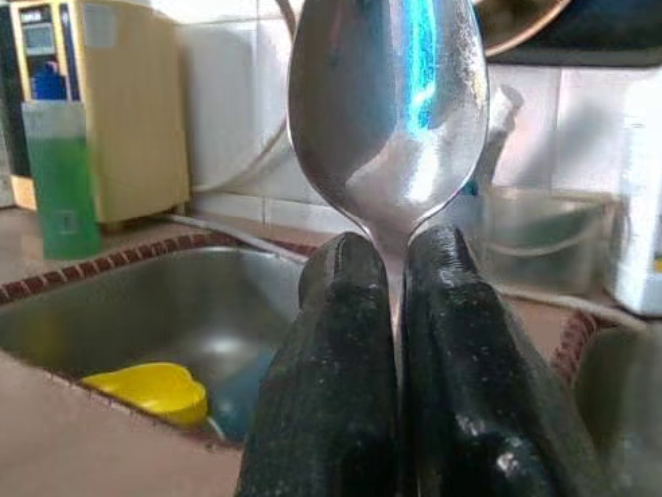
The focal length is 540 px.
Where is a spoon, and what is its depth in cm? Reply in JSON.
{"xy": [388, 84], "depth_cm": 11.3}
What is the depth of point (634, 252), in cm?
44.9
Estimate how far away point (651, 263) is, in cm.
43.6
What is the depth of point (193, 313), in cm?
68.7
